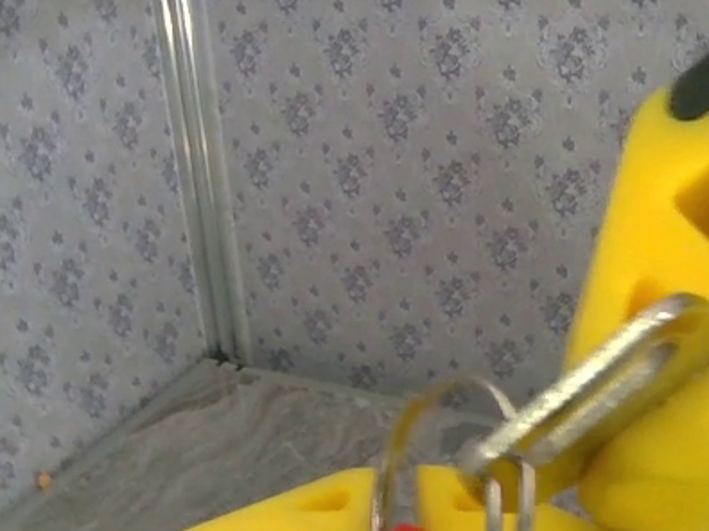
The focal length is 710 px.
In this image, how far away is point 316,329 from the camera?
2.852ft

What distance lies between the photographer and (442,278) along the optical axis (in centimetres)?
76.3

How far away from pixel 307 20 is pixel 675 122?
0.694 metres

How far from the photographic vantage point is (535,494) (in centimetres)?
6.1

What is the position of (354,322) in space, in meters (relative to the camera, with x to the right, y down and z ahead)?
(0.001, 0.066, 0.840)

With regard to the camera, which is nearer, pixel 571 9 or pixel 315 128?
pixel 571 9

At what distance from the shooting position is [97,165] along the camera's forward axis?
2.346 ft

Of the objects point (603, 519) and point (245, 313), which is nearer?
point (603, 519)

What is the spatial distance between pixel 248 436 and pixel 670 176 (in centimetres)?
69.5

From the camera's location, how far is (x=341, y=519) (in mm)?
75

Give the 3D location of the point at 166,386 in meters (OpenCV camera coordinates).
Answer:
(-0.220, 0.141, 0.842)

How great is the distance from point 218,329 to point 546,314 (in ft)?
1.368

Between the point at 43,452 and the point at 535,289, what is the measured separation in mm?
514

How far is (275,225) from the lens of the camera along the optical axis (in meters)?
0.837

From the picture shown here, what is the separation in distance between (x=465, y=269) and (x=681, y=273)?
0.689 m

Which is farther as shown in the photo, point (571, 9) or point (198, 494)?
point (198, 494)

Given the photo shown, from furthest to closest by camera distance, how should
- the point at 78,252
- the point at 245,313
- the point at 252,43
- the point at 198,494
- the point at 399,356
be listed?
the point at 245,313, the point at 399,356, the point at 252,43, the point at 78,252, the point at 198,494

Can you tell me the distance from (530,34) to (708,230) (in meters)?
0.603

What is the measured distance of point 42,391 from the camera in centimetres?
69.2

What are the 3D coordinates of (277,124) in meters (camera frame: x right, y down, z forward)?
(-0.085, -0.157, 0.782)

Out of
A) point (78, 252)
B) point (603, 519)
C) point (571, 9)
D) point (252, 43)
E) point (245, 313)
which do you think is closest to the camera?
point (603, 519)

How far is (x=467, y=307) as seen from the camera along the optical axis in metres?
0.764

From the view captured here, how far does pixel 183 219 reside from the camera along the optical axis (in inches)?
33.27
